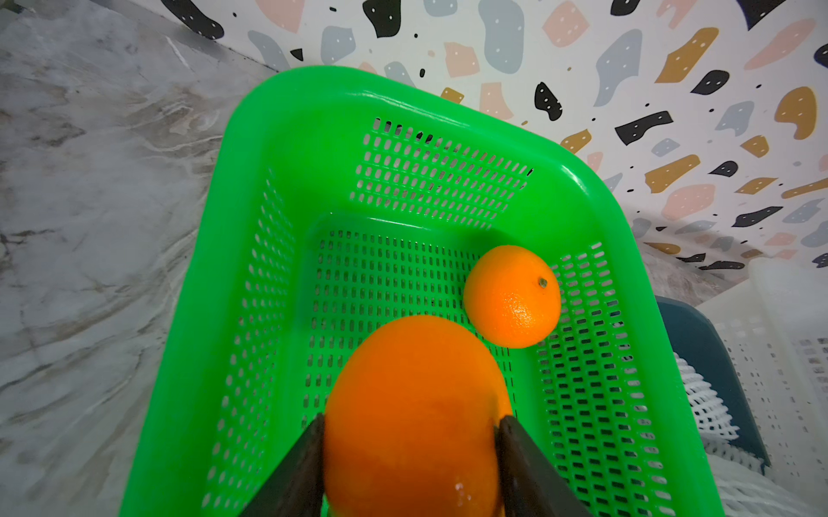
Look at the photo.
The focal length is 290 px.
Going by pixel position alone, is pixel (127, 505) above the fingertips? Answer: No
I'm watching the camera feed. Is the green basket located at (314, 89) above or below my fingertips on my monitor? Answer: Above
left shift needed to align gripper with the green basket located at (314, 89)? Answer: Yes
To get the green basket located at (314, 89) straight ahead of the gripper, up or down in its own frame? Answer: Up
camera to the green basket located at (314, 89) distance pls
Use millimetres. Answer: Approximately 150 mm
